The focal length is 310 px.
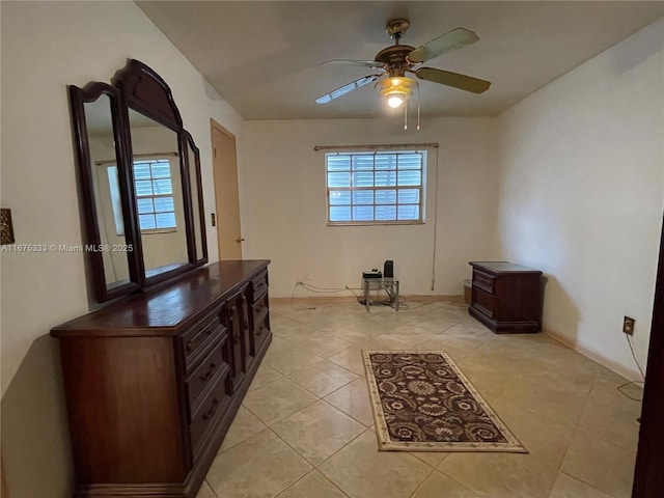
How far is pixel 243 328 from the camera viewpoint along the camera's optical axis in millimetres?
2156

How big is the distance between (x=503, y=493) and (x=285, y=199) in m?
3.55

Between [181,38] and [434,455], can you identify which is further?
[181,38]

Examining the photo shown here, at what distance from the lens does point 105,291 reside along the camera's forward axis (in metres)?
1.45

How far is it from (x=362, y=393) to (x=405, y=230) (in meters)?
2.55

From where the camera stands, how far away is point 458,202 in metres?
4.14

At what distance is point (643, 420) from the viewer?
1108 millimetres

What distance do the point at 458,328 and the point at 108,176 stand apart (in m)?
3.24

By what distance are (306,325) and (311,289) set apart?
901 mm

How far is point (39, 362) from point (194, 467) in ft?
2.50

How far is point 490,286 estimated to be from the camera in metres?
3.27

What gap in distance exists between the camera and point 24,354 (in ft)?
3.62

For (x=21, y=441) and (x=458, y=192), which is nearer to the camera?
(x=21, y=441)

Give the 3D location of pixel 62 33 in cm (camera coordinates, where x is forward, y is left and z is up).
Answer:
(128, 111, 89)

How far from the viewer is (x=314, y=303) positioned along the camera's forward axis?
426 cm

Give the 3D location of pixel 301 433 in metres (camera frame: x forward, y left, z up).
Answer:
(1.75, 0.17, -1.04)

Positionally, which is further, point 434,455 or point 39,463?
point 434,455

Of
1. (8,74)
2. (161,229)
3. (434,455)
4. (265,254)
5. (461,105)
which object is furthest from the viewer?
(265,254)

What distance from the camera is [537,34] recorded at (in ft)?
6.96

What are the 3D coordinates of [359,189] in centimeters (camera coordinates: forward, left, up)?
(421, -37, 81)

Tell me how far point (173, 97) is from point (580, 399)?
3427 mm

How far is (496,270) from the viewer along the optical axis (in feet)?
10.5

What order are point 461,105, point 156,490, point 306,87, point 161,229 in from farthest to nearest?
point 461,105 → point 306,87 → point 161,229 → point 156,490
